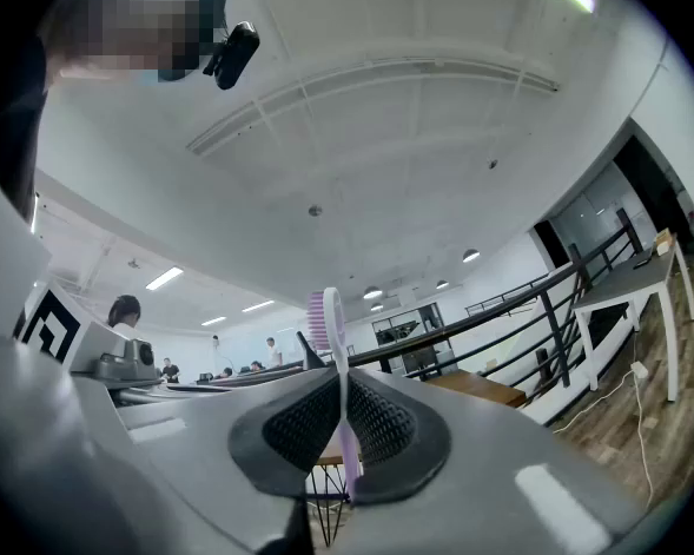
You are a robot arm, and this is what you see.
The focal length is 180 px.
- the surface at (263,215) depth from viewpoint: 8.9 feet
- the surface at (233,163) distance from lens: 6.1 feet
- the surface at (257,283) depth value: 8.3 feet
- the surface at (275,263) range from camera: 9.8 feet
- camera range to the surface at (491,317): 3.3 feet
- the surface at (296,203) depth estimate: 9.1 feet
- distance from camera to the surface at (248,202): 7.9 feet
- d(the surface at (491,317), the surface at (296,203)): 9.8 feet
